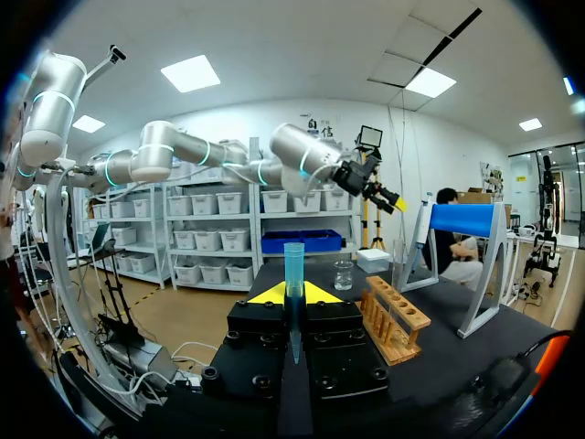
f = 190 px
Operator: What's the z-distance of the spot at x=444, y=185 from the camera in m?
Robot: 2.59m
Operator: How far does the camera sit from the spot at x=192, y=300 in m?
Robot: 1.84m
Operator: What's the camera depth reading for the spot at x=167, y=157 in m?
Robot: 0.47m
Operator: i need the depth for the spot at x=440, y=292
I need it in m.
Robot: 0.43m
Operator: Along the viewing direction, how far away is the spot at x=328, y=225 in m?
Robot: 2.58m
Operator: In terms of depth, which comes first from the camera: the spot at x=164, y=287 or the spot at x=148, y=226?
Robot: the spot at x=164, y=287
